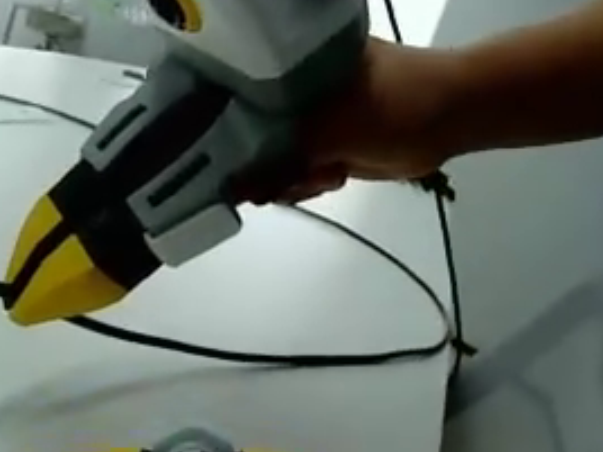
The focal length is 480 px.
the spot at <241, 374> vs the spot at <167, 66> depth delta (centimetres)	9
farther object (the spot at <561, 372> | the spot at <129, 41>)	spot at <129, 41>
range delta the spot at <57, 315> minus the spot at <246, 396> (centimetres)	-10
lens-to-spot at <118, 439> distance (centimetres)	19
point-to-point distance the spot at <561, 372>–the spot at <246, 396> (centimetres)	27
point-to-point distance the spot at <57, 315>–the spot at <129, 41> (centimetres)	184
